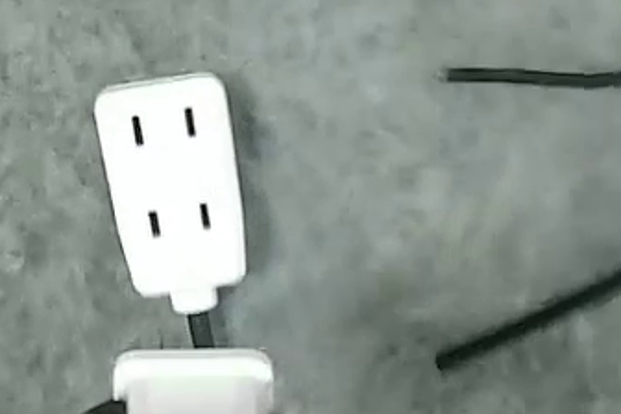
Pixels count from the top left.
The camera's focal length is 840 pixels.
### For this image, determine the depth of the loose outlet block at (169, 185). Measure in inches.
7.8 in

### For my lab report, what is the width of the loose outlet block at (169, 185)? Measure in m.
0.030 m

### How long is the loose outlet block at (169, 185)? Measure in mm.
59 mm

